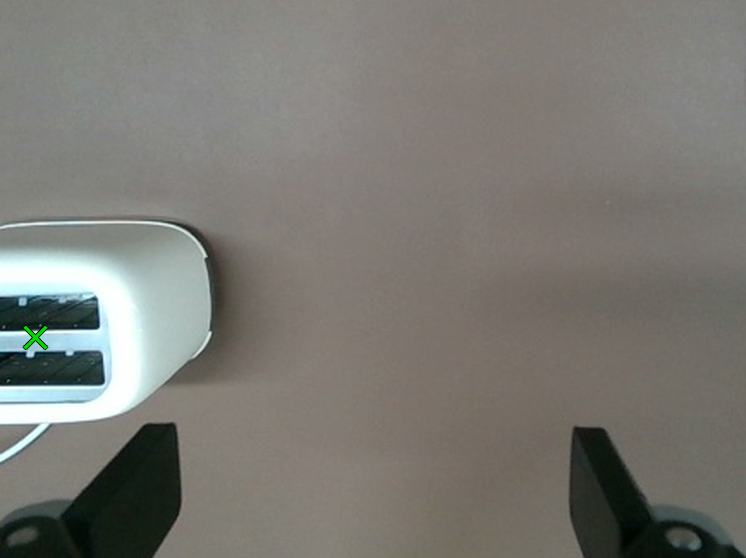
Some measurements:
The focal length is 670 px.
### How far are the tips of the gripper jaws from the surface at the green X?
around 42.8cm

